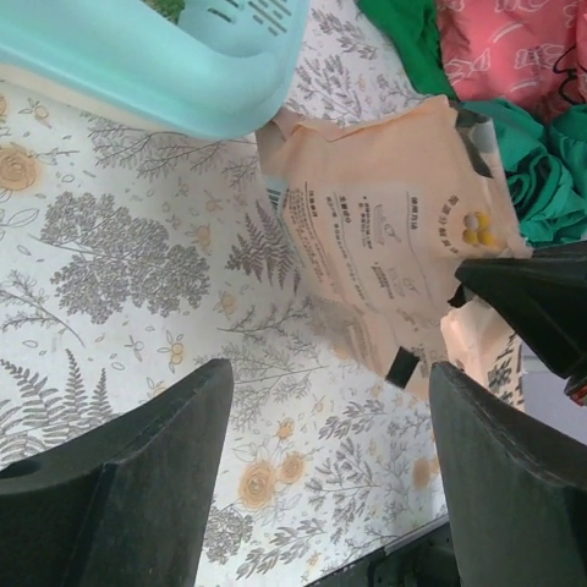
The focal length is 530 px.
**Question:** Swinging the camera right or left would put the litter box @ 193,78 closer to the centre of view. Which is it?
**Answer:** left

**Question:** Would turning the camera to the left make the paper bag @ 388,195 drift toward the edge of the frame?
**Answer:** yes

